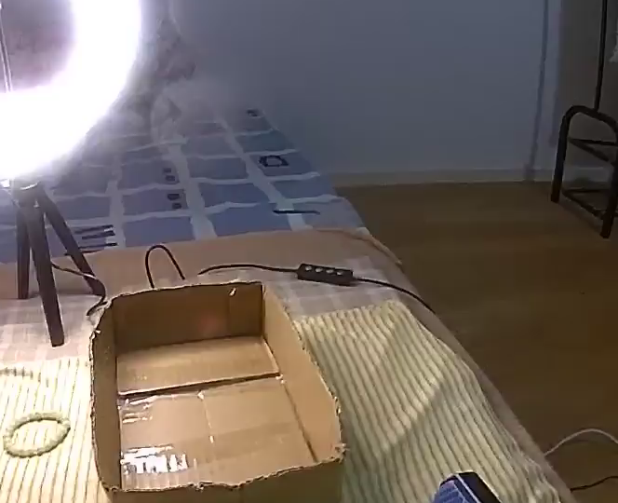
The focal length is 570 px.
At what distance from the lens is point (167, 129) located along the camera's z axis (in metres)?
1.357

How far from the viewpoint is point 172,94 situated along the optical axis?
131.7 cm

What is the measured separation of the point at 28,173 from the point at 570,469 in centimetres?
93.5

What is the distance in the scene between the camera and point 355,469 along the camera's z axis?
17.24 inches

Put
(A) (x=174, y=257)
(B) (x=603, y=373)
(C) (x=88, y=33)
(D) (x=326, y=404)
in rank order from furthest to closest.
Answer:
(B) (x=603, y=373), (A) (x=174, y=257), (C) (x=88, y=33), (D) (x=326, y=404)

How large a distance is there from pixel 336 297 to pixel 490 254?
108.6 cm

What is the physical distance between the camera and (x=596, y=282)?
4.945 feet

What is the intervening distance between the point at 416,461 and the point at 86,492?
0.271 metres

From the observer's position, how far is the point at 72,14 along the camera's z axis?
500mm

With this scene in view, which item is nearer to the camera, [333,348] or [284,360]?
[284,360]

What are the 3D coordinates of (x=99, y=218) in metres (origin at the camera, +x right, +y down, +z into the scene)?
(-0.364, -0.061, 0.955)

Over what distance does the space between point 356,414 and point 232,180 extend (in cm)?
74.2

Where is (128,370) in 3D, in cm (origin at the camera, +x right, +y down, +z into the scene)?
(-17.4, 11.6, 53.1)

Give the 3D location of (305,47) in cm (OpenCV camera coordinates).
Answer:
(1.0, -68.7, 185.3)

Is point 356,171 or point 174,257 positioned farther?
point 356,171

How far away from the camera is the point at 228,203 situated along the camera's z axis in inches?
40.15

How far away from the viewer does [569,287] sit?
147.3 cm

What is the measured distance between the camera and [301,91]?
1.915m

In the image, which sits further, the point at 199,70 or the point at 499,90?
the point at 499,90

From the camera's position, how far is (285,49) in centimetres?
183.9

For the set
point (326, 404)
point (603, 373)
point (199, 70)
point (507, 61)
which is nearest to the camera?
point (326, 404)

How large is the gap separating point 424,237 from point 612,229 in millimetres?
755

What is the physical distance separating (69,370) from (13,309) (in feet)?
0.560
